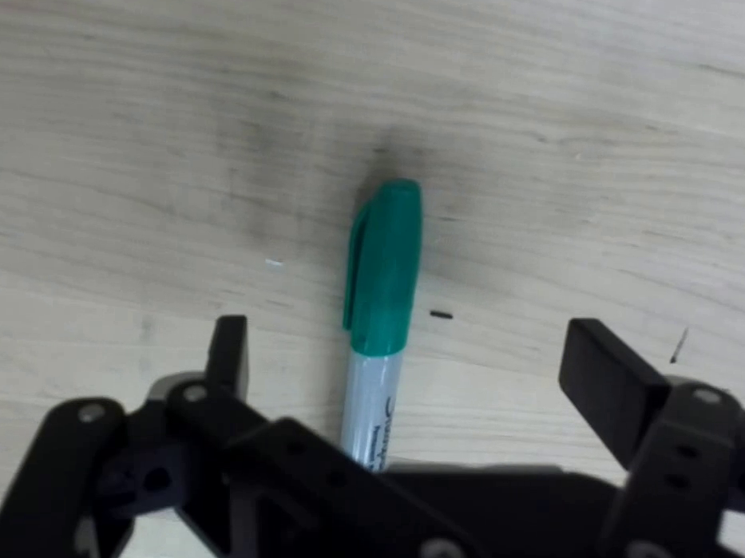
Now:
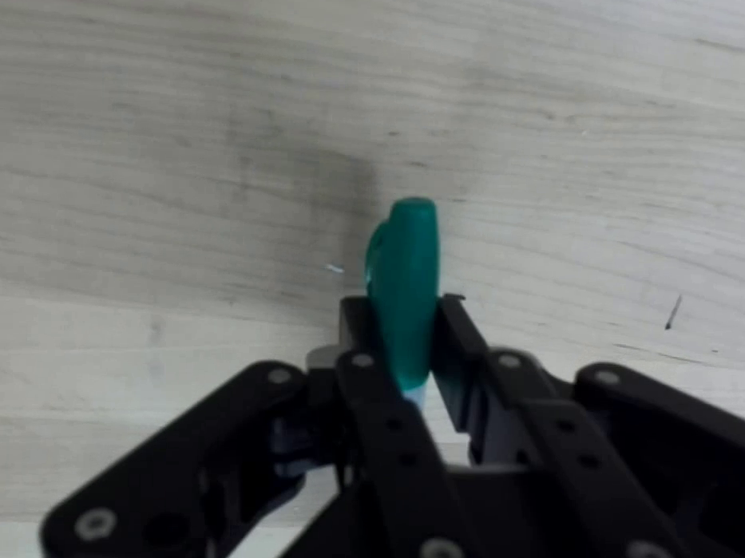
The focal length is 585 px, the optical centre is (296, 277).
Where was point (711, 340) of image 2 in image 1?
[722, 377]
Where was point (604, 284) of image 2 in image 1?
[602, 312]
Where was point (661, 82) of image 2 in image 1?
[662, 108]
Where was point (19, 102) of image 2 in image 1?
[25, 110]
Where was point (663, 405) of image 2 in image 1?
on the gripper
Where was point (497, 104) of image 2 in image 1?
[486, 126]
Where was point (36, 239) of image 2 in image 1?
[38, 236]
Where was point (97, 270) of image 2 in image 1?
[93, 268]
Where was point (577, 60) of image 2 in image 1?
[571, 83]
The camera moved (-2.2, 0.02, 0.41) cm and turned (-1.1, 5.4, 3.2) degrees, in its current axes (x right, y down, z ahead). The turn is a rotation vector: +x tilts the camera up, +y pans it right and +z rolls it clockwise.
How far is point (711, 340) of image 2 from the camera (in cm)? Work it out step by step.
Match in image 1: (722, 377)
Lens distortion: small
Corrected for the turn = (722, 377) rotated by (1.1, -5.4, -3.2) degrees = (646, 339)
Disparity in x = 646 - 711 = -65 px
Pixels from centre = 646 - 296 = 350 px
Depth = (focal length * move right - pixels from centre * move ahead) / disparity = (585 * (-2.2) - 350 * 0.41) / (-65) = (-1287 - 143.5) / (-65) = -1430.5 / (-65) = 22.0 cm
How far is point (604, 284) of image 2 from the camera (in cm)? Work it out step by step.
Match in image 1: (602, 312)
Lens distortion: small
Corrected for the turn = (602, 312) rotated by (1.1, -5.4, -3.2) degrees = (536, 285)
Disparity in x = 536 - 604 = -68 px
Pixels from centre = 536 - 296 = 240 px
Depth = (focal length * move right - pixels from centre * move ahead) / disparity = (585 * (-2.2) - 240 * 0.41) / (-68) = (-1287 - 98.4) / (-68) = -1385.4 / (-68) = 20.4 cm
